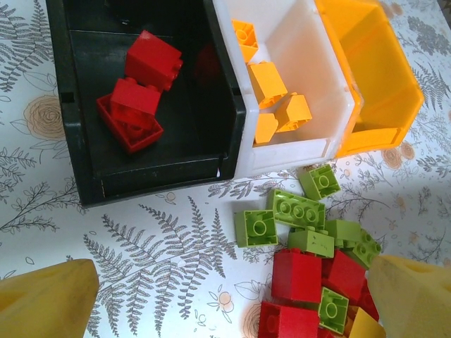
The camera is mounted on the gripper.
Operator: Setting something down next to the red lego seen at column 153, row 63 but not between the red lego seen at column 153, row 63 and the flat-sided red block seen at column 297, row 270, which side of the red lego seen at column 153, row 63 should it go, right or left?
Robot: left
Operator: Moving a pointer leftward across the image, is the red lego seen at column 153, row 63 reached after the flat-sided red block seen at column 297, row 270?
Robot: yes
